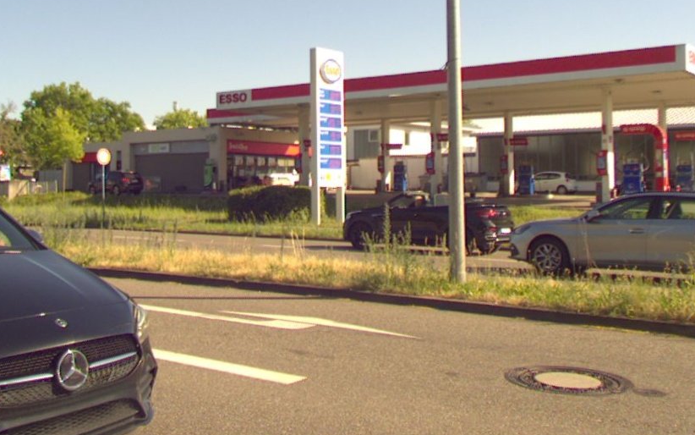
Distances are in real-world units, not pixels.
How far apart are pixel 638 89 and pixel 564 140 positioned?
20.0 metres

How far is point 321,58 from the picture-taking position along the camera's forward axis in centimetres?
3127

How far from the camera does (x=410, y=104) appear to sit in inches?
1672

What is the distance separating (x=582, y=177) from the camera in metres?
59.1

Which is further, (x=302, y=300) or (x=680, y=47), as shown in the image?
(x=680, y=47)

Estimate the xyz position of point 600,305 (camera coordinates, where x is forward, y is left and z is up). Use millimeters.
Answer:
(8872, -2460, -830)

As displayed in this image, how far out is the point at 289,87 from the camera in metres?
42.2

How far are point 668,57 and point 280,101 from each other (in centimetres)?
1806

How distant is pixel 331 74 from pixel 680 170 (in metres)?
21.3

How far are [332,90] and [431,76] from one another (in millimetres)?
7605

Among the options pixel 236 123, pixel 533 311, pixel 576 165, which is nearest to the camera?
pixel 533 311

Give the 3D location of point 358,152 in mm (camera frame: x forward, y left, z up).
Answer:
(72356, -803, 5338)

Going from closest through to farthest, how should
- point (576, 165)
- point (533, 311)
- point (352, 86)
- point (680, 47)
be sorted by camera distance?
1. point (533, 311)
2. point (680, 47)
3. point (352, 86)
4. point (576, 165)

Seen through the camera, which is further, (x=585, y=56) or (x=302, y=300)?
(x=585, y=56)

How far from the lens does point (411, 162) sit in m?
65.3

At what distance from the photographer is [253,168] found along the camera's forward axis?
189 ft

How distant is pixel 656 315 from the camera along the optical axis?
8.58 meters

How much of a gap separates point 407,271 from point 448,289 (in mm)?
682

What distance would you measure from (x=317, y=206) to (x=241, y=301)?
69.8 ft

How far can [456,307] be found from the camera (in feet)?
30.5

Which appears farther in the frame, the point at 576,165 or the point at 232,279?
the point at 576,165

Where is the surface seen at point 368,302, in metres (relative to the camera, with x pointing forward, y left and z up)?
(9.88, -0.21, -0.94)

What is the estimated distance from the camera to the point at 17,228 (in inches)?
207
